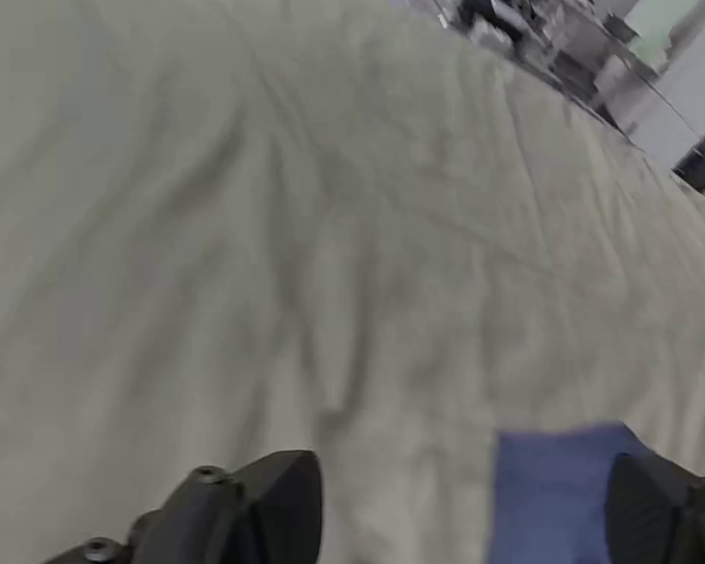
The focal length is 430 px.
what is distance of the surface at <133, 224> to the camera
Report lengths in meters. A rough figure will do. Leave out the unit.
0.21
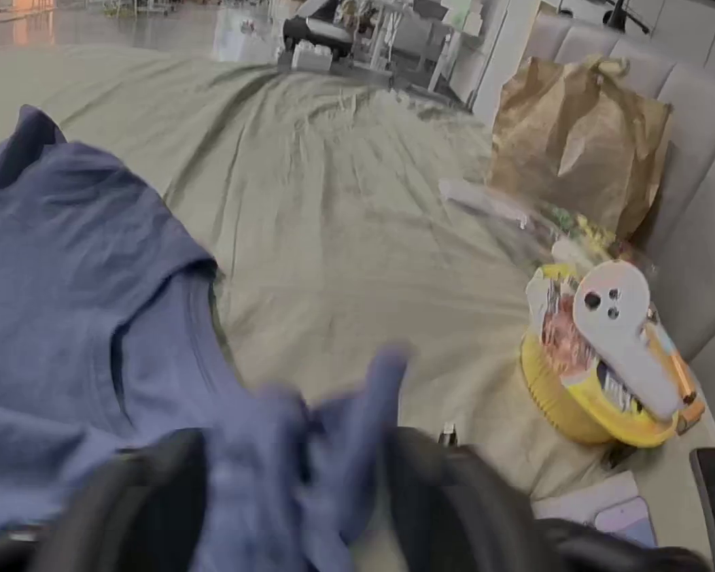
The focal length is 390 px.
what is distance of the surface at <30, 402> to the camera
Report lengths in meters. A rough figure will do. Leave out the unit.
0.16
